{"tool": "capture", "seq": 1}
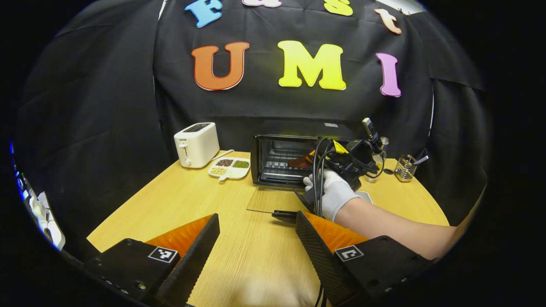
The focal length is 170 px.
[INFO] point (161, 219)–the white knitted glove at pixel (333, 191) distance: 41.6 centimeters
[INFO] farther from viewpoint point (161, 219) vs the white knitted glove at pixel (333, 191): point (161, 219)
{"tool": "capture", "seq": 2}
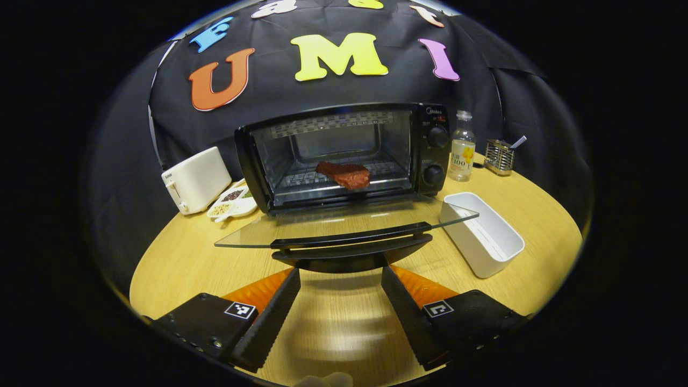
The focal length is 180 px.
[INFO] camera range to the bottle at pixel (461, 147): 28.3 centimeters
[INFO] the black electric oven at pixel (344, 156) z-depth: 41.4 centimeters
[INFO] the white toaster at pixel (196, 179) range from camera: 31.4 centimeters
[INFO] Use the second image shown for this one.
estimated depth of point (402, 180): 26.5 centimeters
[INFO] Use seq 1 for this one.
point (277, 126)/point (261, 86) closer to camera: point (277, 126)
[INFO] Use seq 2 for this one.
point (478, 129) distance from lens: 53.0 centimeters
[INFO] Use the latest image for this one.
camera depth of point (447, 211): 20.2 centimeters
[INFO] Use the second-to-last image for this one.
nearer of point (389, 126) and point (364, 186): point (364, 186)
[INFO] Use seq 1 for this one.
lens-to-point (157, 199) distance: 38.2 centimeters
